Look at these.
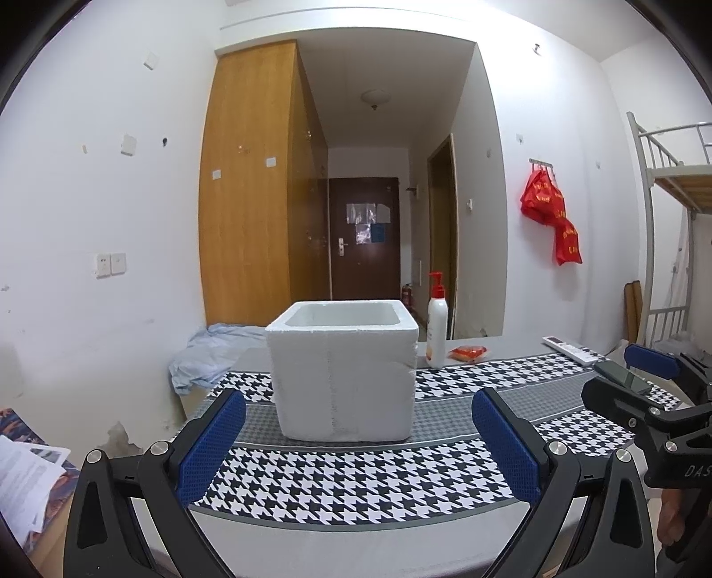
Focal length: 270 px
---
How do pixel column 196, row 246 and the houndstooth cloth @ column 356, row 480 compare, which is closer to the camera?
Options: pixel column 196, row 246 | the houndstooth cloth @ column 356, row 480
the houndstooth cloth @ column 356, row 480
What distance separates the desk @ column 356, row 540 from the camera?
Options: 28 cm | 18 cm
18 cm
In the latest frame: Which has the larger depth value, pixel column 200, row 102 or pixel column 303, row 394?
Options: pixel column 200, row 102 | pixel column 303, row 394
pixel column 200, row 102
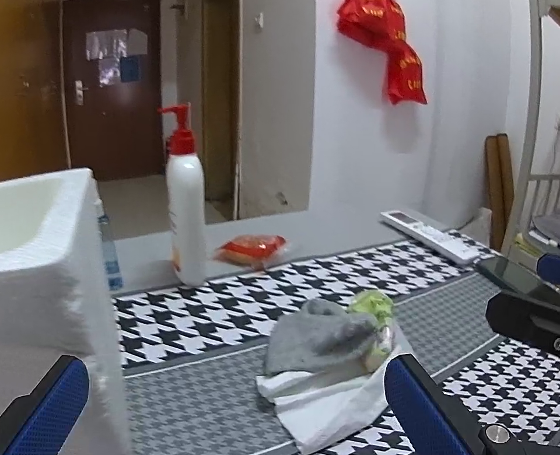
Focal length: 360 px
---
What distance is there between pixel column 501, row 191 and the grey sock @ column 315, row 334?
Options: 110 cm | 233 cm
233 cm
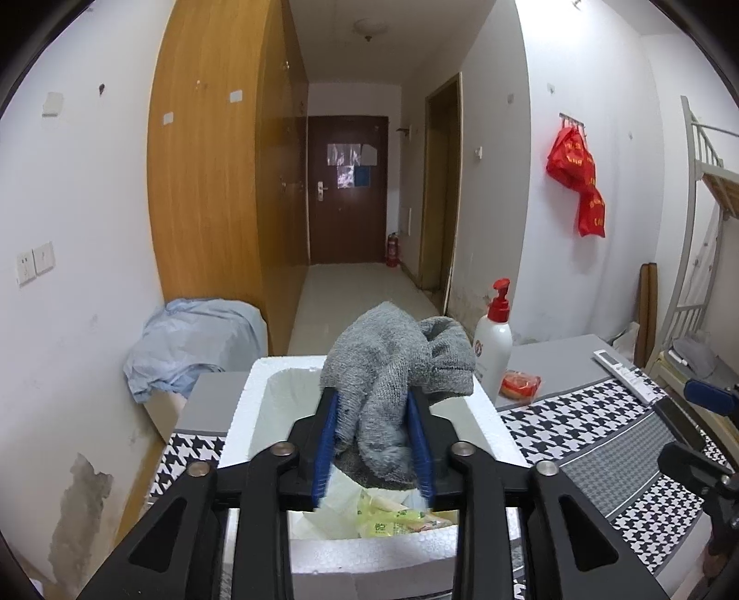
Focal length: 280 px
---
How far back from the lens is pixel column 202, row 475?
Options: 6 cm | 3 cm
6 cm
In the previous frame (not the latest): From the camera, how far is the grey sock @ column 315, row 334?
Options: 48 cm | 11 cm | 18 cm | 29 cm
29 cm
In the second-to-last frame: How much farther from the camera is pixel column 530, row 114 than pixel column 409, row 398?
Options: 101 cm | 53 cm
101 cm
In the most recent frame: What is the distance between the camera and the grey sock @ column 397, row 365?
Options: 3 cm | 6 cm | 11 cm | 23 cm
11 cm
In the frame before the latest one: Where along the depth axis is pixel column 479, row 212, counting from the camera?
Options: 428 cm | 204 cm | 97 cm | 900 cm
204 cm
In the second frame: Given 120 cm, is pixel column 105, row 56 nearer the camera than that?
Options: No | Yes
No
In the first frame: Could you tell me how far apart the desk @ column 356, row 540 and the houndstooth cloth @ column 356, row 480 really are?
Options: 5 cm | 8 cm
8 cm
